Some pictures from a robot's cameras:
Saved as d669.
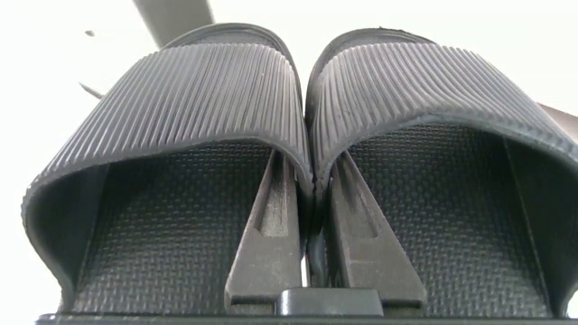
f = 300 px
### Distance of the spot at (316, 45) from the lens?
Roughly 0.294 m

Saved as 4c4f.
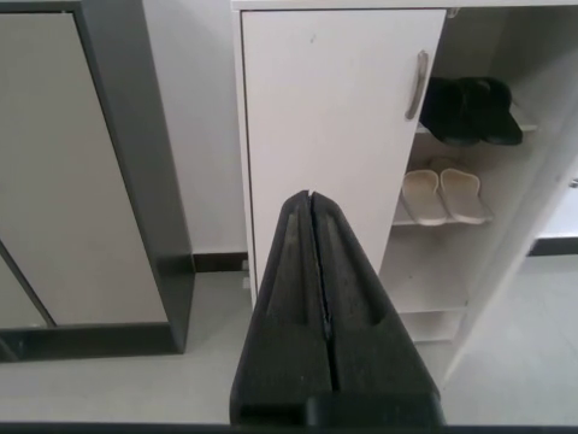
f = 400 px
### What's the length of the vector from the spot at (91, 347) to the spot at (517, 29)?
Roughly 1.189 m

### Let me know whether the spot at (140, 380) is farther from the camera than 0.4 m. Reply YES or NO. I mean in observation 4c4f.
YES

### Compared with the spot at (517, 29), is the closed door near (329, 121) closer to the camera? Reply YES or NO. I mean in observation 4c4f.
YES

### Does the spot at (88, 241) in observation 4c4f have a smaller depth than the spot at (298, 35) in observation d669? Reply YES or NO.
NO

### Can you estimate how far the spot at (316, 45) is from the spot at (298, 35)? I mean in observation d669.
Roughly 0.022 m

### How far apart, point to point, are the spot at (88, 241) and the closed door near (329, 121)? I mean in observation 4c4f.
Roughly 0.478 m

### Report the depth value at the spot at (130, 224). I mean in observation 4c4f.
Roughly 0.688 m

